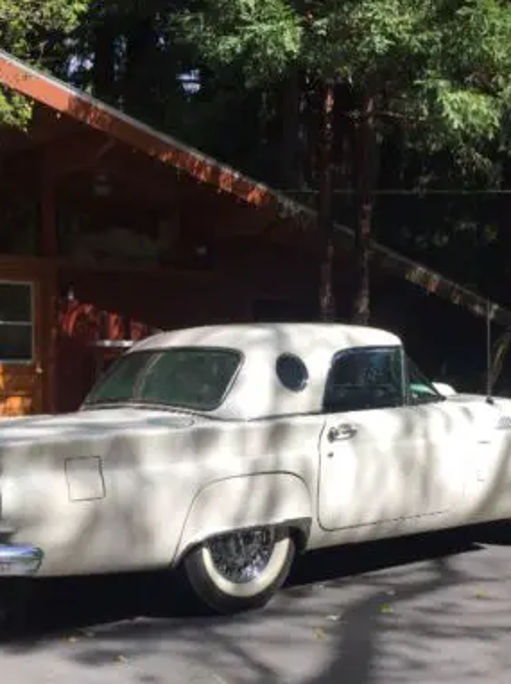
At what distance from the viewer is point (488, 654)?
5.27 metres

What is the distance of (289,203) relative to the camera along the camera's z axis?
14004 mm

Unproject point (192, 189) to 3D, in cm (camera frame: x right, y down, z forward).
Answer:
(-86, -207, 1447)

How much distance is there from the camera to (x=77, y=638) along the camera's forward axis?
18.3 feet

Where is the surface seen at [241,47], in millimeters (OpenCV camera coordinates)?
(-154, -3054, 11167)

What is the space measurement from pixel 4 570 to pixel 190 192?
10291mm

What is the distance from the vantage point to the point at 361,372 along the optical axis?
6.81 metres

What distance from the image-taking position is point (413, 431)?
6.71m

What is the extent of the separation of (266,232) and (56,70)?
656cm

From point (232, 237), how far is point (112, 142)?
3636mm

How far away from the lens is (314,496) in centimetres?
614

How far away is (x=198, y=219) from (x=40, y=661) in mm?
10754

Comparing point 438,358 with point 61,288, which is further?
point 438,358

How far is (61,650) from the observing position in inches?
210

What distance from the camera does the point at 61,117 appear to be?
1229 cm

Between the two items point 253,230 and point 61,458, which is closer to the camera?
point 61,458

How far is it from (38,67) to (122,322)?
3.85 metres

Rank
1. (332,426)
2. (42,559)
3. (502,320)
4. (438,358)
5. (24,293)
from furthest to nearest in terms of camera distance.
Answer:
(438,358), (502,320), (24,293), (332,426), (42,559)

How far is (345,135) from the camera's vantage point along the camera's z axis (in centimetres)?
1722

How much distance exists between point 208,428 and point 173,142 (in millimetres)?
7668

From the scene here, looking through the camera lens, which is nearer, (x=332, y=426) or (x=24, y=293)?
(x=332, y=426)

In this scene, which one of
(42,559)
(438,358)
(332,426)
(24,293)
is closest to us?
(42,559)

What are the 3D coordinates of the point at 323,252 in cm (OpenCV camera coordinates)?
(86, -113, 1355)
